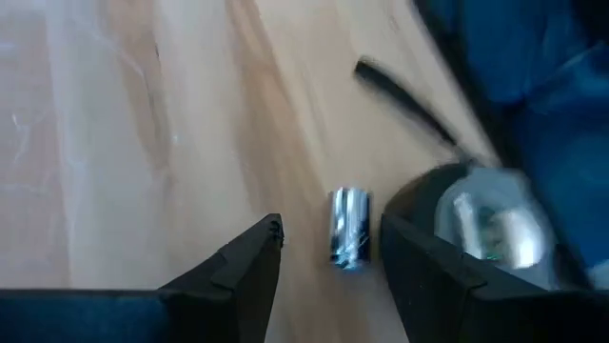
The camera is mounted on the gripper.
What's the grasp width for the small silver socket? roughly 0.6 inches
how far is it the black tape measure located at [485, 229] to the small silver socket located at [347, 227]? roughly 1.8 inches
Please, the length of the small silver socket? roughly 1.1 inches
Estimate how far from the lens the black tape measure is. roughly 4.1 inches
